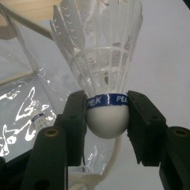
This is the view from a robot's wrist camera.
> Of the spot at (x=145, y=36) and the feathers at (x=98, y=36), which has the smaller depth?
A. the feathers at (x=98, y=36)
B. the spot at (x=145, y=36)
A
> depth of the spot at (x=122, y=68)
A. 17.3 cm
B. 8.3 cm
B
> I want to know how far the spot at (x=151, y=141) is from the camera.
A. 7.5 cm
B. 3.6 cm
A
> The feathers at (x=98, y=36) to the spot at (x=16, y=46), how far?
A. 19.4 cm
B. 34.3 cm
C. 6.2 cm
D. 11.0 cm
B
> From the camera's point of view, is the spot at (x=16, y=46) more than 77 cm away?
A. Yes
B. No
B
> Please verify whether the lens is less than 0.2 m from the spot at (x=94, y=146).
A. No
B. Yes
A
